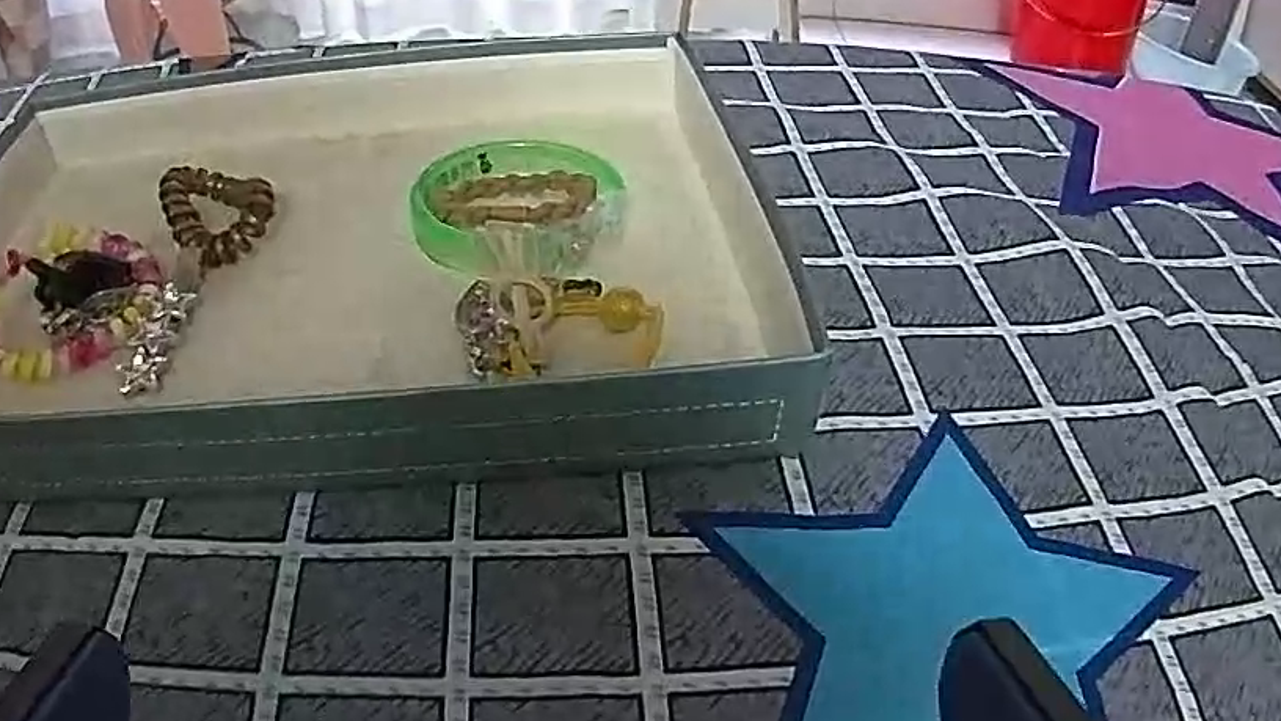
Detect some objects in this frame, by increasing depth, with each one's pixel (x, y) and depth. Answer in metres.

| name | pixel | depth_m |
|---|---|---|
| yellow bracelet | [622, 310] | 0.284 |
| brown beaded bracelet | [253, 201] | 0.316 |
| brown beaded bracelet | [545, 198] | 0.321 |

